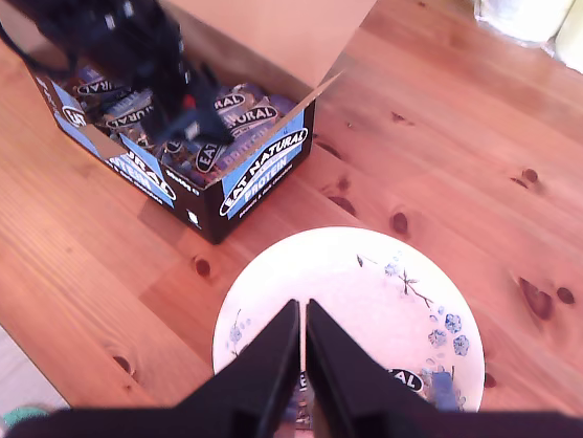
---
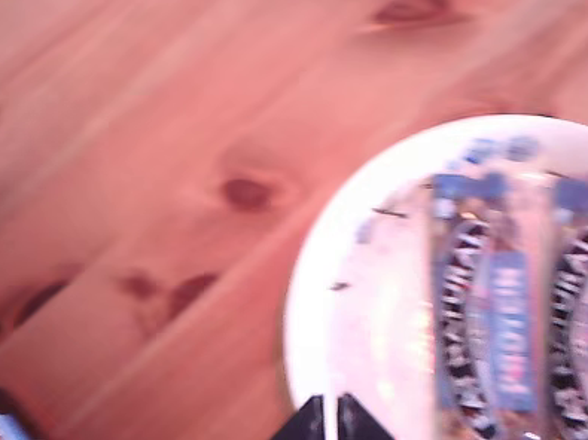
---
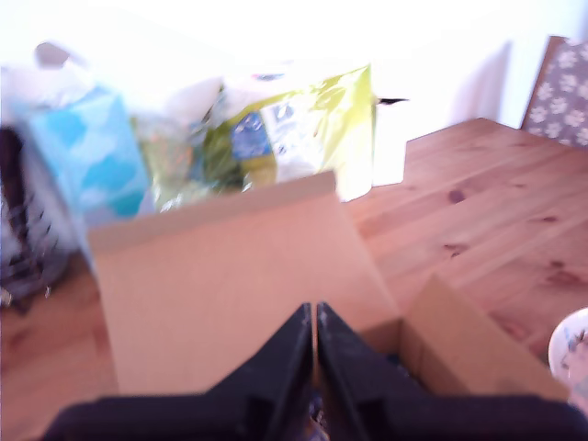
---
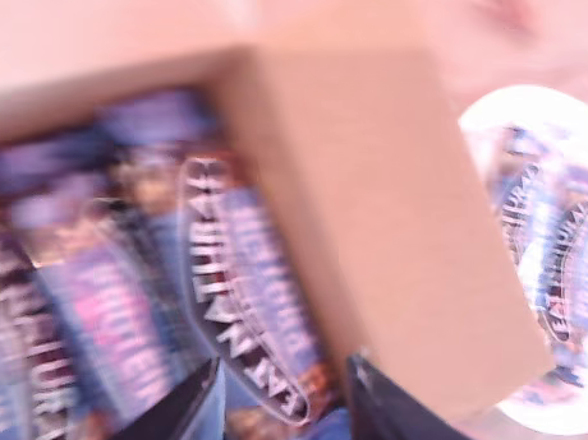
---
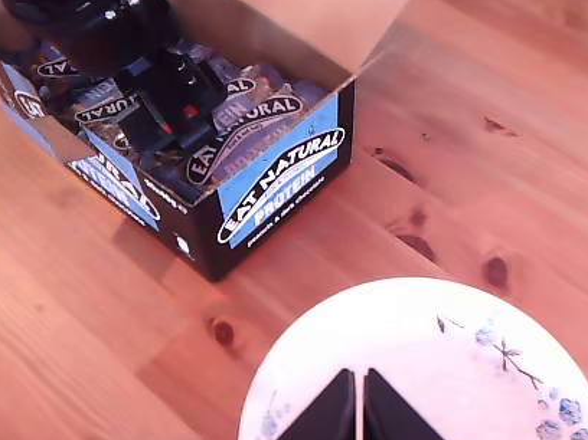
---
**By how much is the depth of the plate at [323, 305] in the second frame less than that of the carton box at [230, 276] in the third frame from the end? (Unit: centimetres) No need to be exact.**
6

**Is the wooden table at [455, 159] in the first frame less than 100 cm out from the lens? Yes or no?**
Yes.

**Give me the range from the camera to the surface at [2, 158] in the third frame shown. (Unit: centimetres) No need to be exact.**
49

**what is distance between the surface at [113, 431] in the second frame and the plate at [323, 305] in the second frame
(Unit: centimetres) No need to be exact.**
11

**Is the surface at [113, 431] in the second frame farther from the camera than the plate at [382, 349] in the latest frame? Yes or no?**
No.

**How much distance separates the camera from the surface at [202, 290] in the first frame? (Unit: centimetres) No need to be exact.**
40

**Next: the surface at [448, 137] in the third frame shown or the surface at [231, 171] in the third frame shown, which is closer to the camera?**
surface at [231, 171] in the third frame shown

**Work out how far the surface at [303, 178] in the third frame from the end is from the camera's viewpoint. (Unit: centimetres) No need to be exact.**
39

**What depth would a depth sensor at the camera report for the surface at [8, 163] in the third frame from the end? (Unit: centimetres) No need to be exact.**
49

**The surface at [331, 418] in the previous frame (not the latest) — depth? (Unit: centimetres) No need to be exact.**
20

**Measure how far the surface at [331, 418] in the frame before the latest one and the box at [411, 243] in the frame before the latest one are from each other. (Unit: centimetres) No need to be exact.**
7

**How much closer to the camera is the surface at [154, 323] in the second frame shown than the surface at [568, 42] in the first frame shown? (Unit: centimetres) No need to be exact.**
25

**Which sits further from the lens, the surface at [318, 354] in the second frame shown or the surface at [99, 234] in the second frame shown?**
surface at [99, 234] in the second frame shown

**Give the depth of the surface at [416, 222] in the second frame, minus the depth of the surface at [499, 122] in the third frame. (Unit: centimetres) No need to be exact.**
-61

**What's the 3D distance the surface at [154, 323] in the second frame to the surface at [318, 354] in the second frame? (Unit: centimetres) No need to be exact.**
8

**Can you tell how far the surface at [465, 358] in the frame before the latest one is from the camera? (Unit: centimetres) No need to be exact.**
18

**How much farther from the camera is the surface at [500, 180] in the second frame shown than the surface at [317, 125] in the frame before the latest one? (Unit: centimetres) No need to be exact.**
12

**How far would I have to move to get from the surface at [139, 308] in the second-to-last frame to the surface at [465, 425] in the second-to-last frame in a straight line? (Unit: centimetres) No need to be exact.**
22

